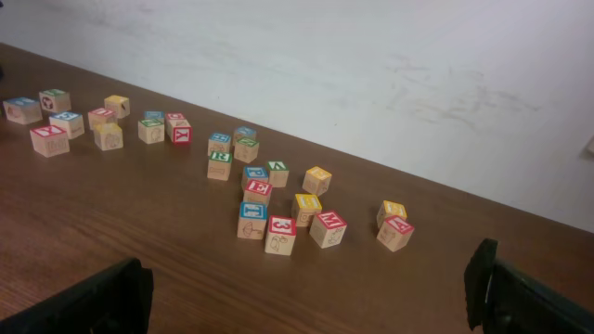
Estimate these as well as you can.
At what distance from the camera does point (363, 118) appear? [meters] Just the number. 0.589
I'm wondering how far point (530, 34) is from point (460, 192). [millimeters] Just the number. 286
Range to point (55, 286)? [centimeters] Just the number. 25.2
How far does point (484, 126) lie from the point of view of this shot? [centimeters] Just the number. 53.1
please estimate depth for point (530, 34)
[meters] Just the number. 0.457
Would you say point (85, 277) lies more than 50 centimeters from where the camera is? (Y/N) N.
